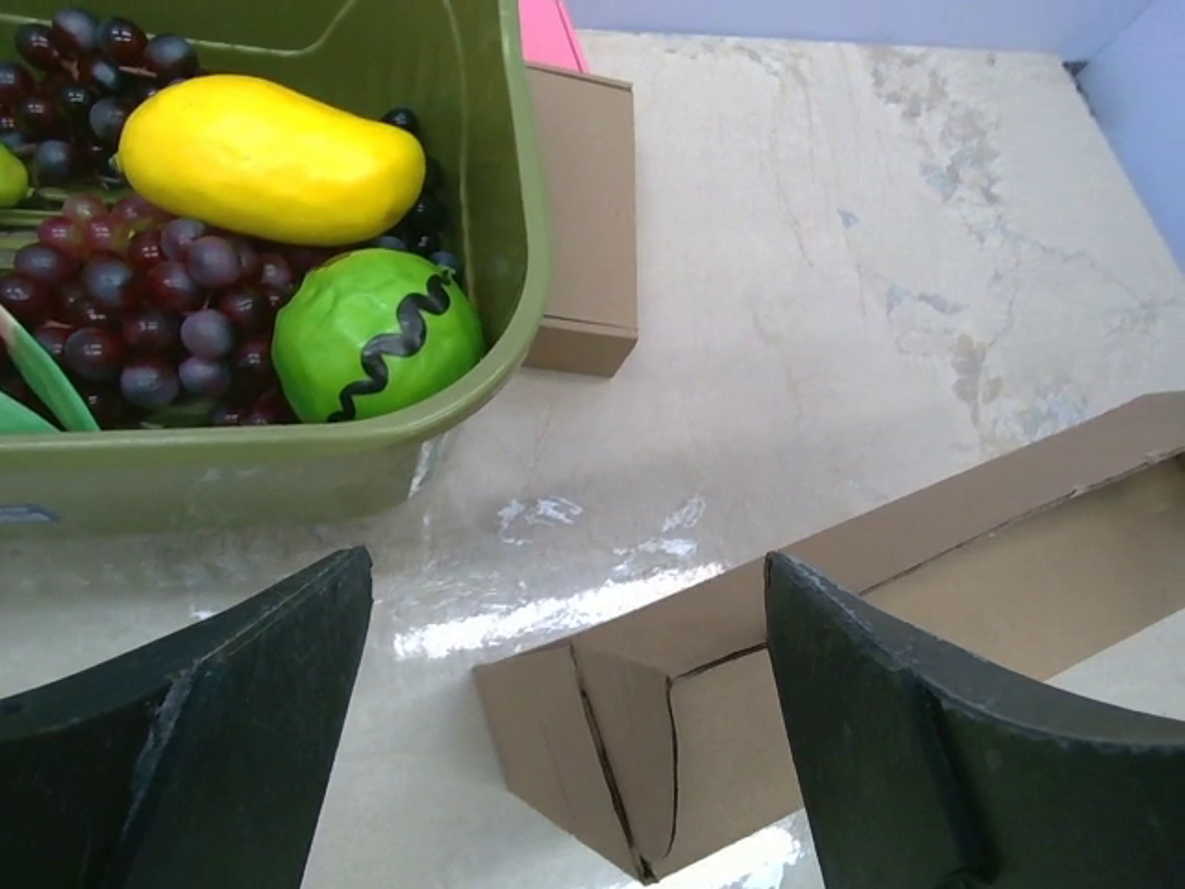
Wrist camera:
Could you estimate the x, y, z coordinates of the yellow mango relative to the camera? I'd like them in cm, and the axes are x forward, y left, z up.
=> 29.2, 13.7, 11.9
